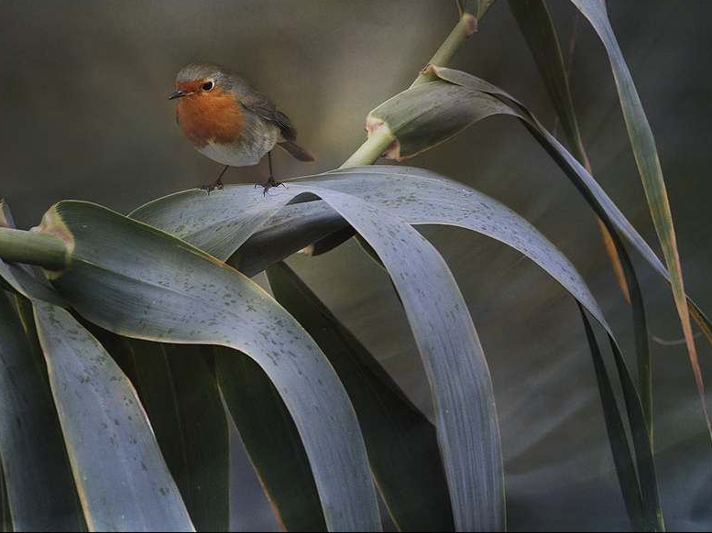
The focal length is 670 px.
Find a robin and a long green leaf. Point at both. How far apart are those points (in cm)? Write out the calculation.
Robin: at (231, 120), depth ≈ 51.2 cm
Long green leaf: at (634, 129), depth ≈ 59.9 cm
Offset in the image plane ≈ 34.3 cm
Depth offset = 59.9 - 51.2 = 8.7 cm
Total distance = √(offset in the image plane² + depth offset²) = √(34.3² + 8.7²) = 35.4 cm
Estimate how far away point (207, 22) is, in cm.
56.4
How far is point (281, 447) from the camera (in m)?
0.48
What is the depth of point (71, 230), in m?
0.44
